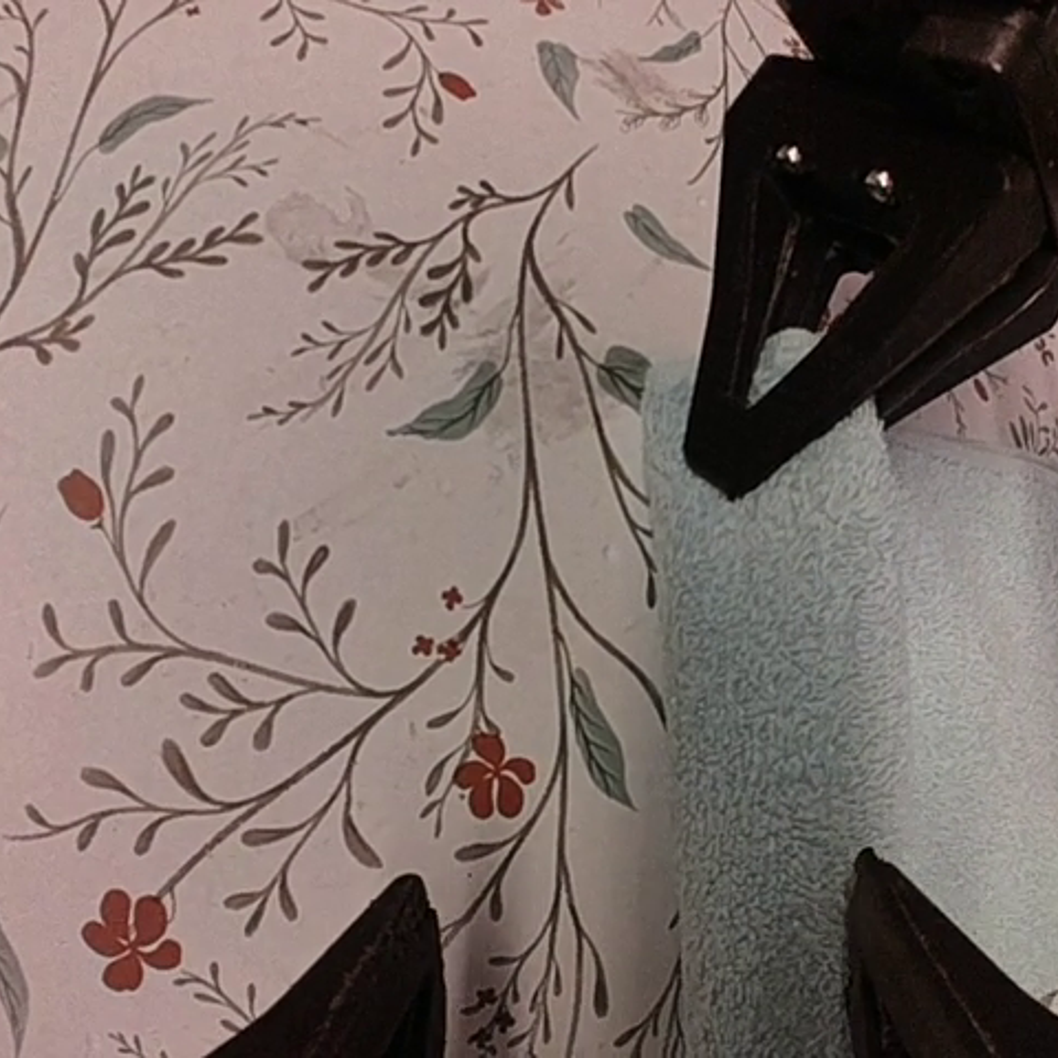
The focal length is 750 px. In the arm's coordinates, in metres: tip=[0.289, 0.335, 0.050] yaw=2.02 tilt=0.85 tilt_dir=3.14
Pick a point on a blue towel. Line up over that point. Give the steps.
Blue towel: at (869, 633)
Going straight down, the gripper lands at: (545, 867)
Offset right in the picture ≈ 0.041 m
Offset up in the picture ≈ 0.040 m
Picture right, in the arm's axes = (cos(yaw), sin(yaw)) = (cos(2.02), sin(2.02)) = (-0.434, 0.901)
Picture up, in the arm's axes = (-sin(yaw), cos(yaw)) = (-0.901, -0.434)
Move = offset right · picture right + offset up · picture up = 0.041 · (-0.434, 0.901) + 0.040 · (-0.901, -0.434) = (-0.054, 0.020) m
New position = tip + move = (0.289, 0.335) + (-0.054, 0.020) = (0.235, 0.355) m
Length of the move = √((-0.054)² + 0.020²) = 0.058 m
Lined up already (within 0.02 m)? 0.058 ≥ 0.02, so no
